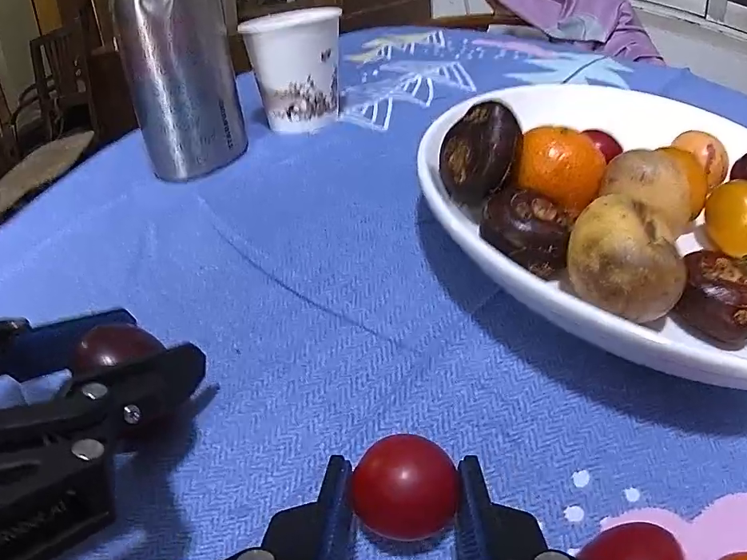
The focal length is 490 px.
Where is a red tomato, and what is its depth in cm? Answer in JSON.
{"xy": [404, 488], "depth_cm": 11.2}
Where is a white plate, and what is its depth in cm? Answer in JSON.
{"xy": [640, 121], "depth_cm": 27.4}
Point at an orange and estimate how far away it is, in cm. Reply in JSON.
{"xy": [560, 164], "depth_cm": 19.2}
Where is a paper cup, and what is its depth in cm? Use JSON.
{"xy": [293, 49], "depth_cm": 27.3}
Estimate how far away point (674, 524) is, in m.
0.127
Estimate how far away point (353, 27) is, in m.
0.974
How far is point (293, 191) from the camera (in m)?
0.264
